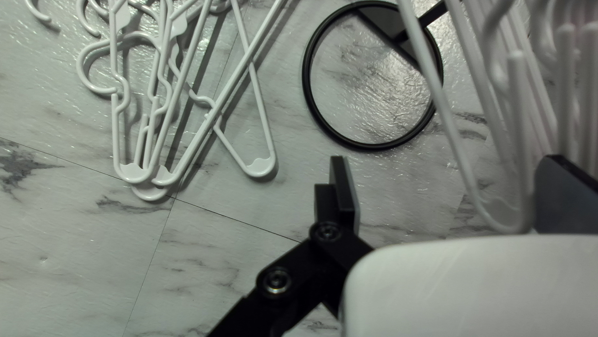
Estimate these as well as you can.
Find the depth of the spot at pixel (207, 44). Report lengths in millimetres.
339 millimetres

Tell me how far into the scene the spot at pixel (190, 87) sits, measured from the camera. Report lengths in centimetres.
34.1 centimetres

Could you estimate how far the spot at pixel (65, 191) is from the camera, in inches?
13.1 inches

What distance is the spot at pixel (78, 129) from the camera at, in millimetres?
328 millimetres

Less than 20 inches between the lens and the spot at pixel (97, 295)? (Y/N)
Y

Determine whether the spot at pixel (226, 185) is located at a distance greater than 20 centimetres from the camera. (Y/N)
Y

